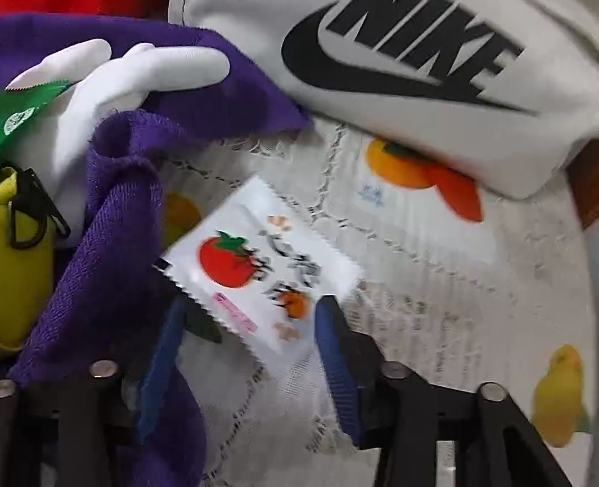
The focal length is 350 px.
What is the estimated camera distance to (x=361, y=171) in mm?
185

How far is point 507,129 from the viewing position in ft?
0.530

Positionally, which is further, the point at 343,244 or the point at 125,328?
the point at 343,244

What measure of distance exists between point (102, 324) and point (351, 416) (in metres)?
0.075

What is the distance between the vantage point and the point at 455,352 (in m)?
0.146

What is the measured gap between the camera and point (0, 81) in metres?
0.147

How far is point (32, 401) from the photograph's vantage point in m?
0.058

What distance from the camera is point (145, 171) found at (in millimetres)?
106

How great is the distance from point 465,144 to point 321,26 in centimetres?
10.2

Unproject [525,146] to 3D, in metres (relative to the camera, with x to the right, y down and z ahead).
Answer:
(0.136, -0.053, 0.167)

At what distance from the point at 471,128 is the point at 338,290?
11.6 cm

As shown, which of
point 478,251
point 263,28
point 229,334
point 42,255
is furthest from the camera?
point 478,251

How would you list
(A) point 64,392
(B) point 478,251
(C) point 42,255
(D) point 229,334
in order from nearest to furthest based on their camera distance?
(A) point 64,392 → (C) point 42,255 → (D) point 229,334 → (B) point 478,251

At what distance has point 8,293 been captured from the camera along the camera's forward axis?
8.2 centimetres

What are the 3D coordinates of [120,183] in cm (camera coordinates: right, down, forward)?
(-5.9, -1.9, 10.2)

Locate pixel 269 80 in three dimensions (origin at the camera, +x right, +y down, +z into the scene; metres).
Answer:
(-0.013, -0.081, 0.159)

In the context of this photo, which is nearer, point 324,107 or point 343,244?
point 343,244

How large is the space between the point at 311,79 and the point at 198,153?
71mm

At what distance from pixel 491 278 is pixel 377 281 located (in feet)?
0.250

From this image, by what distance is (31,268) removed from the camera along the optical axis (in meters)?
0.091

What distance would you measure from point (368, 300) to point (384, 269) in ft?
0.060

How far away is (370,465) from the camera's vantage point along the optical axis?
0.370ft

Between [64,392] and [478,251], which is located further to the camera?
[478,251]
